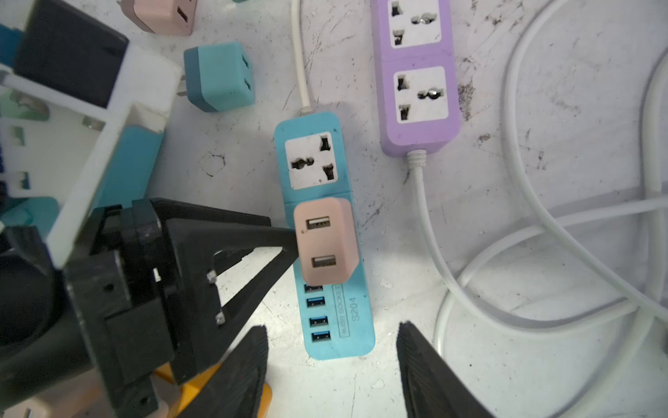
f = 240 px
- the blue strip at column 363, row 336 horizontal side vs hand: Right
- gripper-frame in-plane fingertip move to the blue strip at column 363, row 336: 0.024 metres to the right; 0.059 metres down
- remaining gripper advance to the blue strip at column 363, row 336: 0.041 metres
